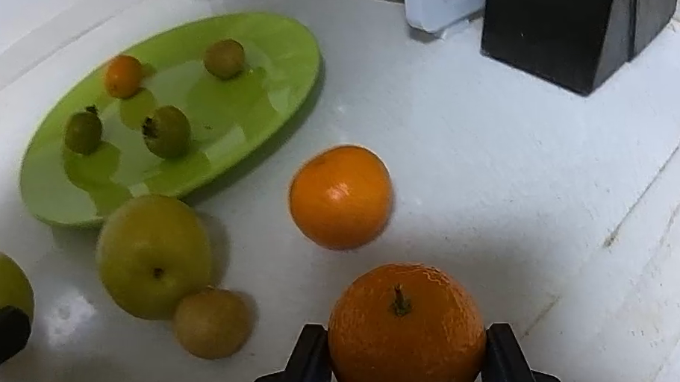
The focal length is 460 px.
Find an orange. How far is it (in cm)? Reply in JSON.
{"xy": [405, 330], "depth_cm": 10.1}
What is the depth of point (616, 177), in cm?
20.8
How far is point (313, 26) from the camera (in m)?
0.341
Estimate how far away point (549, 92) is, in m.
0.257
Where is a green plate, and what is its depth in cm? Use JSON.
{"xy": [69, 188], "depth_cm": 21.8}
